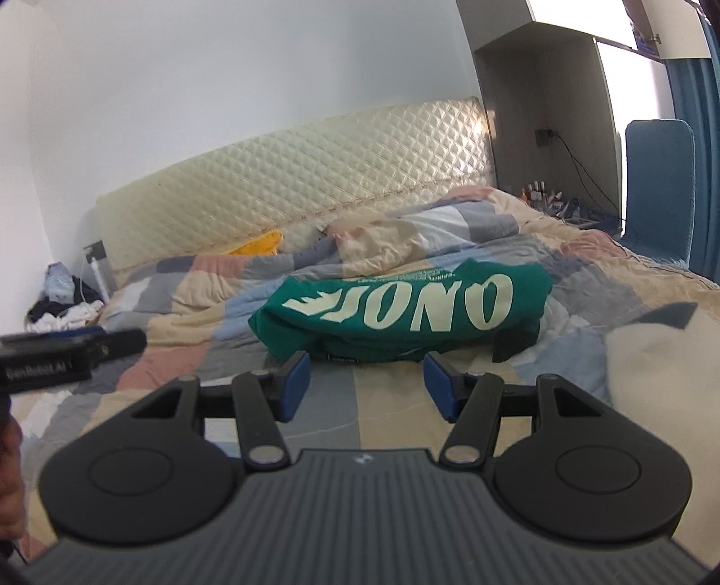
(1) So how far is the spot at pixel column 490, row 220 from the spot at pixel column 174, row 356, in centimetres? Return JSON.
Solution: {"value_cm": 104.7}
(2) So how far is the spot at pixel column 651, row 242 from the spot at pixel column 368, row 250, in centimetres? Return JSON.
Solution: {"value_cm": 130.6}
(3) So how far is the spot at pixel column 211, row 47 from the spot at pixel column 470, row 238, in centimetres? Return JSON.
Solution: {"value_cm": 160.4}
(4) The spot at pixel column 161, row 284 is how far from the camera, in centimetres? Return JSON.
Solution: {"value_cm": 112.3}
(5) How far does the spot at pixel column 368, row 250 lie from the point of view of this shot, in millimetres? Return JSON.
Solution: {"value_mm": 1117}
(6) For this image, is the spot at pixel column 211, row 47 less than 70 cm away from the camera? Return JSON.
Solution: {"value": false}
